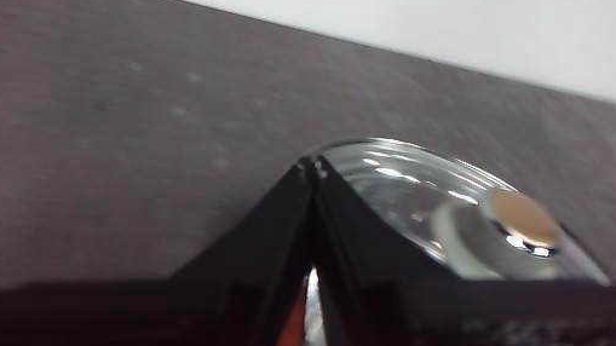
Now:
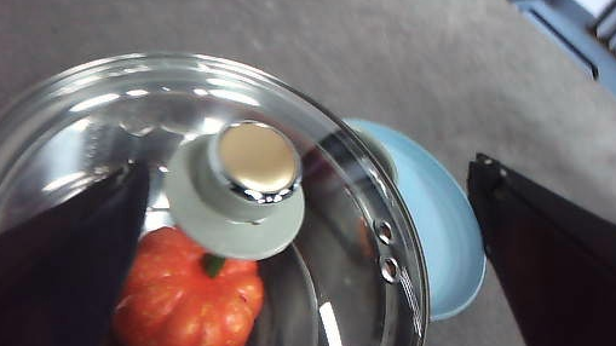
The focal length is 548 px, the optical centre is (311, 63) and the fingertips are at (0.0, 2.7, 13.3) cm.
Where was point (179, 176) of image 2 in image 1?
[447, 227]
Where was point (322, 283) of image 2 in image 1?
out of view
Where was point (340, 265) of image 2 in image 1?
out of view
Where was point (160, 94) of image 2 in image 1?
[427, 187]
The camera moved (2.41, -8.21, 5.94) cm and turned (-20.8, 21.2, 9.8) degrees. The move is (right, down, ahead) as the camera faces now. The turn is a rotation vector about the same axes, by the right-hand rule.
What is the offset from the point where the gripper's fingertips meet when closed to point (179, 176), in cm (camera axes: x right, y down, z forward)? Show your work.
Match in image 1: (447, 227)
Lens distortion: small
Without the rotation = (447, 227) rotated by (20.8, -21.2, -9.8) degrees = (246, 14)
Parallax in y = 14 - 176 = -162 px
Pixels from centre = 14 - 63 = -49 px
Depth = (focal length · move down - pixels from centre · move ahead) / parallax = (548 · (-8.21) - (-49) · 5.94) / (-162) = (-4499.08 - (-291.06)) / (-162) = -4208.02 / (-162) = 26.0 cm
Right of the camera = (x - centre x) · depth / focal length = (179 - 311) · 26.0 / 548 = -6.3 cm
Down from the camera = (y - centre y) · depth / focal length = (176 - 63) · 26.0 / 548 = 5.4 cm
From the fingertips = (right, down, depth) - fingertips = (-6.3, 5.4, 26.0) - (0.0, 2.7, 13.3) = (-6.3, 2.7, 12.7) cm
Would the fingertips close on that exact spot? no
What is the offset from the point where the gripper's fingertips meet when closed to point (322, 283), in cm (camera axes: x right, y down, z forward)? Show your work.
Match in image 1: out of view, so can't triangulate
Depth ≈ 36.1 cm
Right of the camera = (x - centre x) · depth / focal length = (322 - 311) · 36.1 / 548 = 0.7 cm
Down from the camera = (y - centre y) · depth / focal length = (283 - 63) · 36.1 / 548 = 14.5 cm
From the fingertips = (right, down, depth) - fingertips = (0.7, 14.5, 36.1) - (0.0, 2.7, 13.3) = (0.7, 11.8, 22.8) cm
Would the fingertips close on that exact spot? no
